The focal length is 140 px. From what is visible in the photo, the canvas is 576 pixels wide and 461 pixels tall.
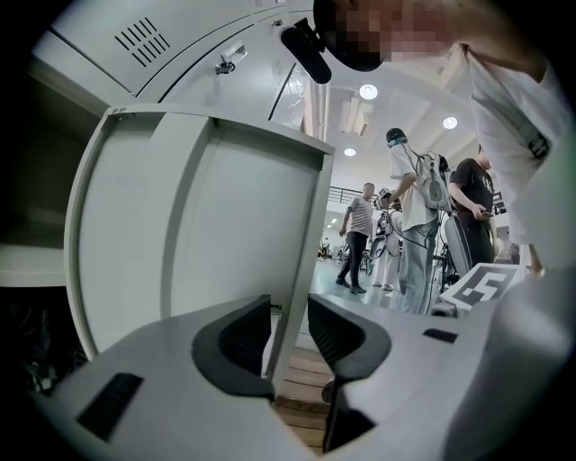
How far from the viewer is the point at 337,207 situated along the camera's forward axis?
614.3 centimetres

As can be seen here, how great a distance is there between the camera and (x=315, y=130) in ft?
14.39

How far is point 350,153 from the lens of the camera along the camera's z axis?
16.492ft

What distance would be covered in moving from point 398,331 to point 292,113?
963 millimetres

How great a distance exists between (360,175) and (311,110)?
11.724 feet

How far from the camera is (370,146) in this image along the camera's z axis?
4.24 m

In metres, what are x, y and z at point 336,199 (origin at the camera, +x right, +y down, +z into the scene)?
(2.258, -1.469, 6.212)

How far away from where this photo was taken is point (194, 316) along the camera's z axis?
6.3cm

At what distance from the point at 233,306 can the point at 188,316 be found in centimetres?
3.0

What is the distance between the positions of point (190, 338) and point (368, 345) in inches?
3.14

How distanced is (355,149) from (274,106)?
229.58 inches

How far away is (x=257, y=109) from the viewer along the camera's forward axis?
1.029 feet

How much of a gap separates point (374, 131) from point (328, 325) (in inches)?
228.34

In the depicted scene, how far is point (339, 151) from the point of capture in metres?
5.20

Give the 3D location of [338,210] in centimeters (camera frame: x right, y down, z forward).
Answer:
(233.5, -92.9, 609.7)

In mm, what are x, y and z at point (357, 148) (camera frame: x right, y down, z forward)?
(2762, -3302, 4621)

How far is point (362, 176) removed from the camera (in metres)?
5.54

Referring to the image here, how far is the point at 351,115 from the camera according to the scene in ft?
11.57
